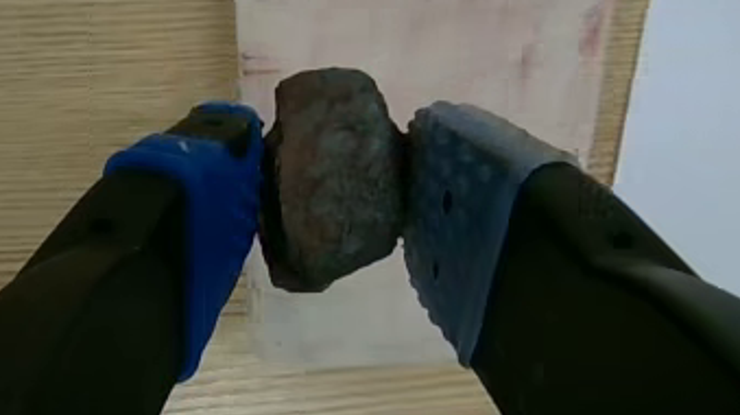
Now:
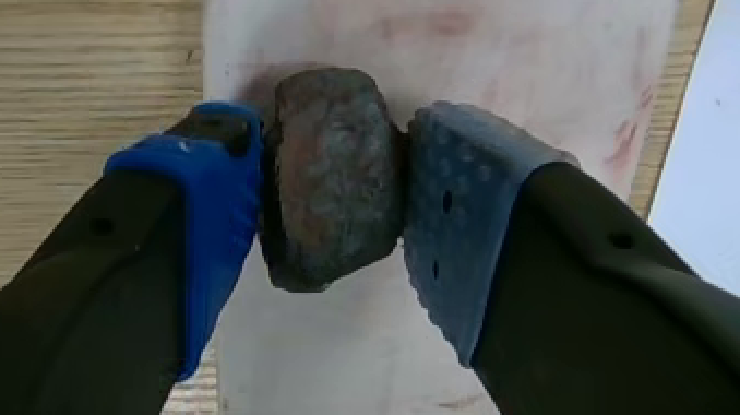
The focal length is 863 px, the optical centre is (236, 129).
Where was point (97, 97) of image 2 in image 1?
[143, 10]
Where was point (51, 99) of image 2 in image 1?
[105, 13]
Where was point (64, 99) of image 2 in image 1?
[116, 13]
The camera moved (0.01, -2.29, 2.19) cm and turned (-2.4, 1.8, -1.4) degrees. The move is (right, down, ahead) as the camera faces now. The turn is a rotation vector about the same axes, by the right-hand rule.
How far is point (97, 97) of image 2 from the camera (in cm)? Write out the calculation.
Match in image 1: (143, 10)
Lens distortion: small
Without the rotation = (143, 10) rotated by (2.4, -1.8, 1.4) degrees = (118, -30)
Shift in y = -30 - 97 = -127 px
Pixels from centre = -30 - 129 = -159 px
Depth = (focal length × move down - pixels from centre × move ahead) / shift = (863 × (-2.29) - (-159) × 2.19) / (-127) = (-1976.27 - (-348.21)) / (-127) = -1628.06 / (-127) = 12.8 cm
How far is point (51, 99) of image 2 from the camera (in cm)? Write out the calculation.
Match in image 1: (105, 13)
Lens distortion: small
Without the rotation = (105, 13) rotated by (2.4, -1.8, 1.4) degrees = (80, -28)
Shift in y = -28 - 99 = -127 px
Pixels from centre = -28 - 129 = -157 px
Depth = (focal length × move down - pixels from centre × move ahead) / shift = (863 × (-2.29) - (-157) × 2.19) / (-127) = (-1976.27 - (-343.83)) / (-127) = -1632.44 / (-127) = 12.9 cm
